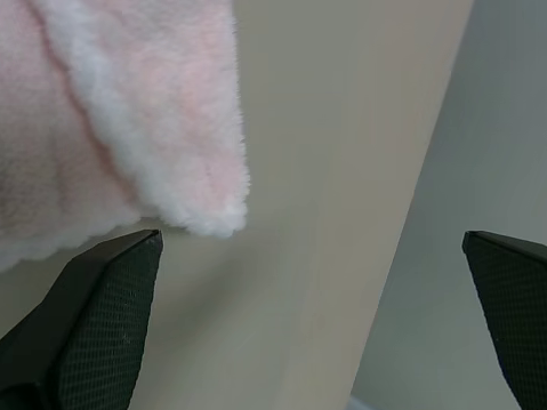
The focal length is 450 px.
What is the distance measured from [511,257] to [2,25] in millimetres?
101

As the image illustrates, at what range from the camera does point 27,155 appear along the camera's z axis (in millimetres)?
85

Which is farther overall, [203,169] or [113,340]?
[203,169]

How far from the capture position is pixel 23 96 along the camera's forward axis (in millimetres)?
83

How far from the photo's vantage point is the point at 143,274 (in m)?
0.088

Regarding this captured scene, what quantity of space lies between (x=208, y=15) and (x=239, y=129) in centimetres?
3.5

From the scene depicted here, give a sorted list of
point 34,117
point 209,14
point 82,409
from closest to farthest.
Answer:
point 82,409
point 34,117
point 209,14

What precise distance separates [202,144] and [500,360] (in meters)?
0.089

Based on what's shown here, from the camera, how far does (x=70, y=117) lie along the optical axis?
3.56 inches

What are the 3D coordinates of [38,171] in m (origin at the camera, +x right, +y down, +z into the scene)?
(-0.046, -0.007, 0.087)

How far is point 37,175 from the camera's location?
87 millimetres

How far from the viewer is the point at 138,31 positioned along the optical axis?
0.324 ft

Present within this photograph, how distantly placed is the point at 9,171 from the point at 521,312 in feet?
0.320

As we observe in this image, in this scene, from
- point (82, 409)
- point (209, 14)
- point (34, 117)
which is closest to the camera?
point (82, 409)

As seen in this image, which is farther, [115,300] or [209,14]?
[209,14]

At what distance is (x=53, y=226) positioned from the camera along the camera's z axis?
92 mm

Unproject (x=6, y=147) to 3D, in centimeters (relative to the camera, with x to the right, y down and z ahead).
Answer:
(-5.0, -1.1, 8.2)

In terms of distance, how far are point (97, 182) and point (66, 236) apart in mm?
14

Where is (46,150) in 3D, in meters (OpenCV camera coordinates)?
(-0.045, -0.011, 0.088)

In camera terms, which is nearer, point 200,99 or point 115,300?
point 115,300

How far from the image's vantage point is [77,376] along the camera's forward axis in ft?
0.195

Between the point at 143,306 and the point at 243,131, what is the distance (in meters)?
0.080

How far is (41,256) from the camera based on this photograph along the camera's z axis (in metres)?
0.094
